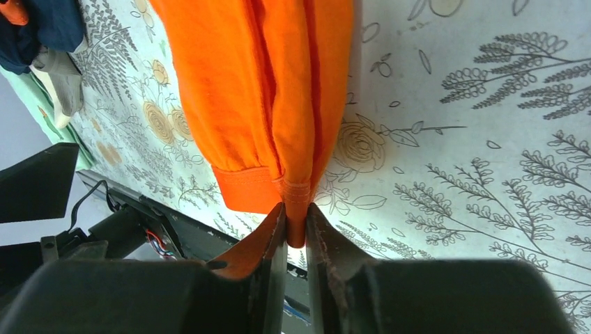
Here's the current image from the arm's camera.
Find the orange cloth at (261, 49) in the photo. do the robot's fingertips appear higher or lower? lower
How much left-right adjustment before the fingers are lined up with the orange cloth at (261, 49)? 0.5 in left
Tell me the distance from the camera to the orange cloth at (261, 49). 4.4 in
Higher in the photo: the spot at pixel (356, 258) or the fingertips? the fingertips
